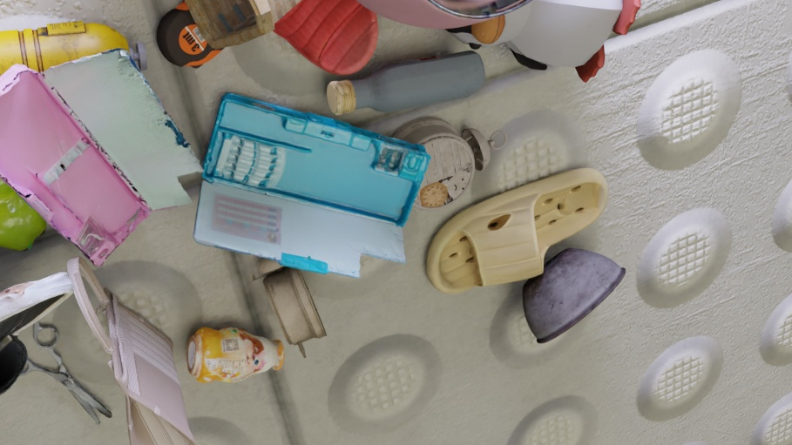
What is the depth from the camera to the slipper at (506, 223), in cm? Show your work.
Opposite edges: (425, 267), (606, 202)
Actual size across the view ≈ 23.8 cm
Size in pixels = √((606 - 425)² + (267 - 202)²) = 192 px
Focal length ≈ 800 px
Distance from the camera = focal length · actual size / size in pixels = 800 · 23.8 / 192 = 99.2 cm
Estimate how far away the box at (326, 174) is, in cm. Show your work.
Opposite edges: (202, 165), (409, 217)
Actual size across the view ≈ 22.2 cm
Size in pixels = √((409 - 202)² + (217 - 165)²) = 213 px
Distance from the camera = focal length · actual size / size in pixels = 800 · 22.2 / 213 = 83.4 cm
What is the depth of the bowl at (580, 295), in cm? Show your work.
Opposite edges: (536, 341), (618, 264)
Actual size across the view ≈ 14.6 cm
Size in pixels = √((618 - 536)² + (341 - 264)²) = 112 px
Distance from the camera = focal length · actual size / size in pixels = 800 · 14.6 / 112 = 104.3 cm
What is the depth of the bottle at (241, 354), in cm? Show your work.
Opposite edges: (186, 354), (283, 354)
Actual size across the view ≈ 11.2 cm
Size in pixels = 283 - 186 = 97 px
Distance from the camera = focal length · actual size / size in pixels = 800 · 11.2 / 97 = 92.4 cm
